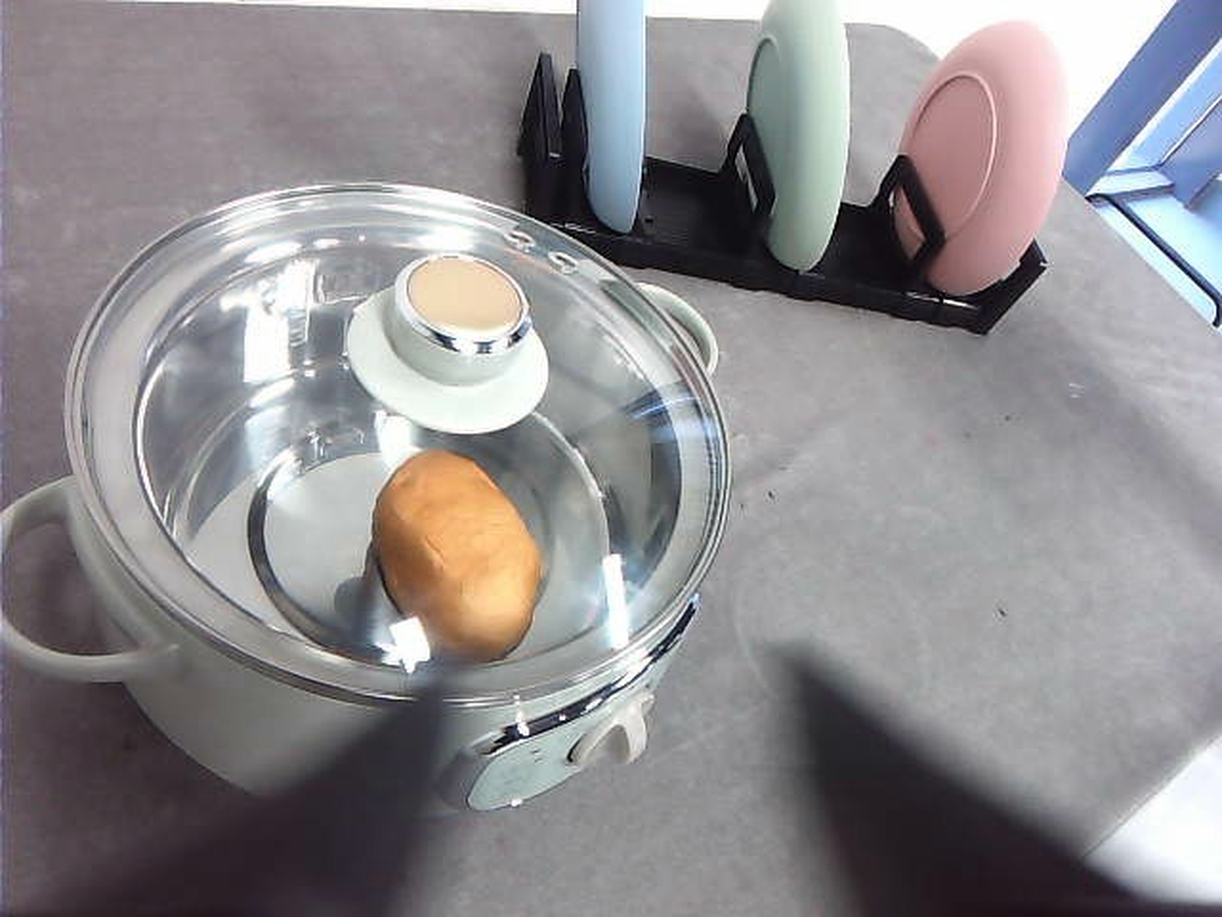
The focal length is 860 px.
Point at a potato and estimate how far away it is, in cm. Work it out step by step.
Pixel: (455, 549)
Edges: (391, 478), (522, 637)
Size in pixels = √((522 − 391)² + (637 − 478)²) = 206 px
Actual size ≈ 8.3 cm
Distance = focal length × actual size ÷ size in pixels = 860 × 8.3 ÷ 206 = 34.7 cm
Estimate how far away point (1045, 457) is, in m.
0.673
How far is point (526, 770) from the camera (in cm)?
31.6
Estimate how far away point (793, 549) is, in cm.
53.5
